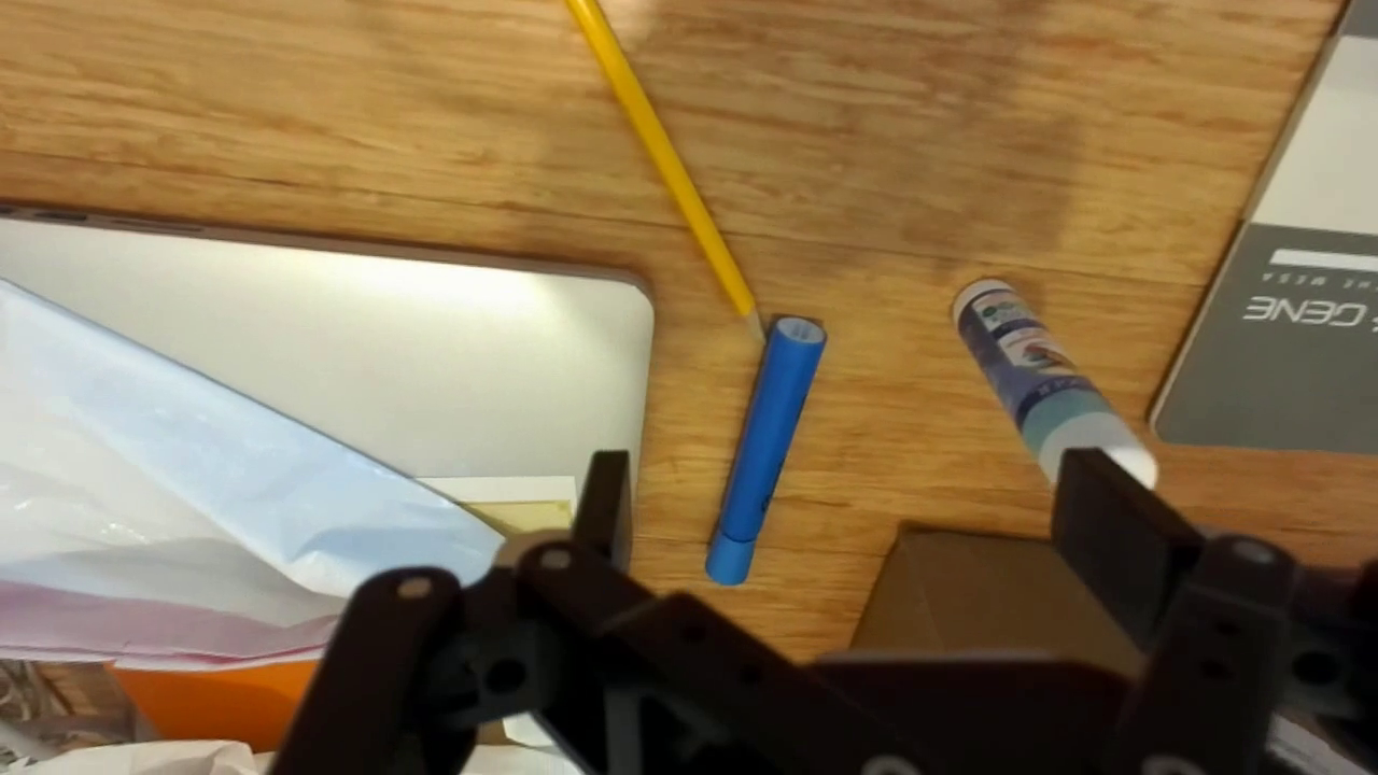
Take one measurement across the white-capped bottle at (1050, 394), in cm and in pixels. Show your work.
Physical size ≈ 2.1 cm
Edge pixels: (1015, 424), (1078, 372)
Apparent size = √((1078 - 1015)² + (424 - 372)²) = 82 px
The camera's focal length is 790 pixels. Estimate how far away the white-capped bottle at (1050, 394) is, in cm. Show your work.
Distance = focal length · physical size / apparent size = 790 · 2.1 / 82 = 20.2 cm
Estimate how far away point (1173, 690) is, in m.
0.081
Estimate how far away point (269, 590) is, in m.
0.273
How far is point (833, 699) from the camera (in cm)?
7.9
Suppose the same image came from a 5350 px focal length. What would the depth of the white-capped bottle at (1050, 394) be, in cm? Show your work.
Distance = focal length · physical size / apparent size = 5350 · 2.1 / 82 = 137.0 cm
